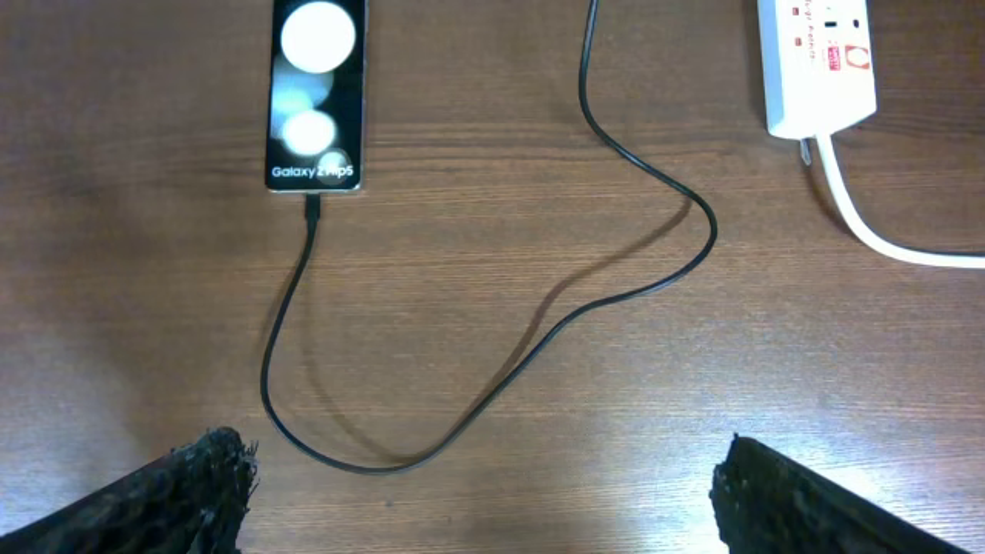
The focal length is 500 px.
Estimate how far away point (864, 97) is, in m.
0.339
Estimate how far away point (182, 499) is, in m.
0.075
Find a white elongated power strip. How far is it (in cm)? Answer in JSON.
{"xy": [819, 76], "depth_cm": 33.9}
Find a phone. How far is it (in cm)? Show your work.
Location: (316, 125)
Opposite edges: (269, 94), (363, 97)
Apparent size = sqrt((363 - 269)^2 + (97 - 94)^2) = 94 px
True size: about 7.1 cm
Distance = focal length * true size / apparent size = 500 * 7.1 / 94 = 37.8 cm
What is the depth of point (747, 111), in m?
0.366
